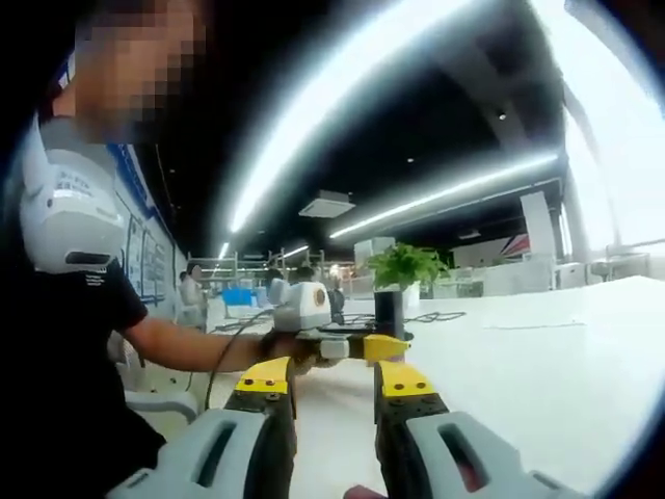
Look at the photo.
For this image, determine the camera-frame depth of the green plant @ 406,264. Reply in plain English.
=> The green plant @ 406,264 has a depth from the camera of 95.5 cm.
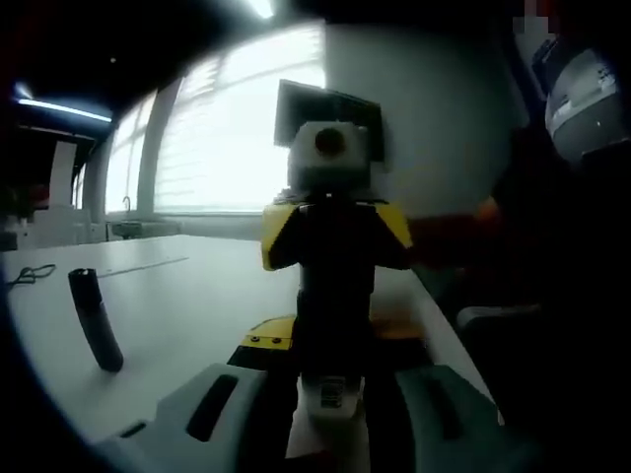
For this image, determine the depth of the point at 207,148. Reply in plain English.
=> The point at 207,148 has a depth from the camera of 151.1 cm.
